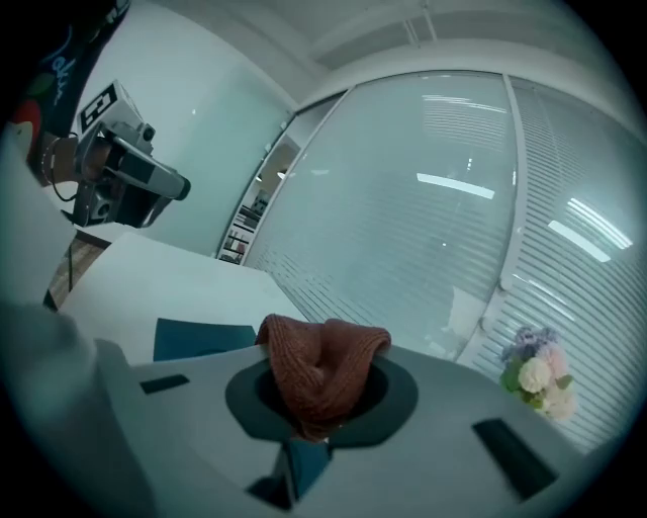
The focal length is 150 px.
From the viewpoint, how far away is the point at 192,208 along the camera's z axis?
118.6 centimetres

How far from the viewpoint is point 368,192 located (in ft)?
1.712

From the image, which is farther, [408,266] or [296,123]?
[296,123]

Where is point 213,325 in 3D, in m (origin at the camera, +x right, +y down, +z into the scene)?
(-0.171, 0.103, 0.191)

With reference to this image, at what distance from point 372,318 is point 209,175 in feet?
5.890

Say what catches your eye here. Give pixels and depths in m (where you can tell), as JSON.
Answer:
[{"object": "cloth", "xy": [324, 368]}, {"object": "box", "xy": [200, 337], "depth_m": 0.158}]

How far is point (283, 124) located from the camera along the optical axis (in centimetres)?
143.9

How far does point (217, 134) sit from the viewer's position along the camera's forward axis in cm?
105.4

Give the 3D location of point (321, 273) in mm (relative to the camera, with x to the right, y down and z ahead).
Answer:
(-14, 58, 554)

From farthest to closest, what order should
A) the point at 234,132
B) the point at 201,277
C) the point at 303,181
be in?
1. the point at 234,132
2. the point at 303,181
3. the point at 201,277

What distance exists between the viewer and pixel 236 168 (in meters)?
1.338

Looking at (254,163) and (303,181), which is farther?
(254,163)

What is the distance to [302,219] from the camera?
707 mm

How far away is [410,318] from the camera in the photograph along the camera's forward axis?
34.2 cm

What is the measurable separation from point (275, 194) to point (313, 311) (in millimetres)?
777

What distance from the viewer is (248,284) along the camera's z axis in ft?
1.686

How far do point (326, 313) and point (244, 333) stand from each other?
319mm

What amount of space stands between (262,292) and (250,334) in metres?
0.313
